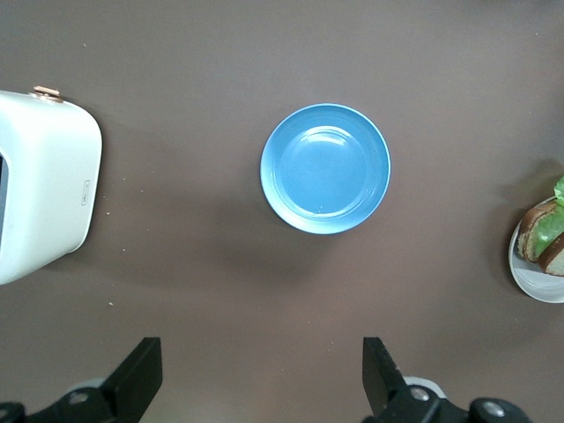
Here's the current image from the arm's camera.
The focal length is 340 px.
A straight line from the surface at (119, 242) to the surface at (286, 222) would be 276 mm long.
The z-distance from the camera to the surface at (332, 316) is 603 mm.
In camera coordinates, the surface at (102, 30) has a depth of 485 mm.
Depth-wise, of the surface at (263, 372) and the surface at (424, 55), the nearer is the surface at (424, 55).
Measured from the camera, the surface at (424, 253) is 583 mm away.
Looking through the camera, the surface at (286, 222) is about 543 mm away.
